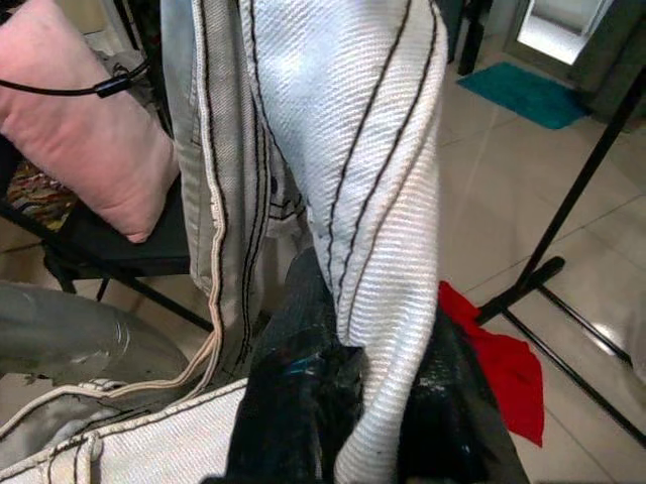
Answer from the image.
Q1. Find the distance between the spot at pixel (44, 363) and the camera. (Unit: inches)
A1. Around 15.7 in.

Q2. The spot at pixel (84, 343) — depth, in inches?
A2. Around 17.0 in.

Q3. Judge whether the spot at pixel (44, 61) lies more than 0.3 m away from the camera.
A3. Yes.

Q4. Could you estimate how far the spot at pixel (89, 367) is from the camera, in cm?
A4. Around 44.2 cm.

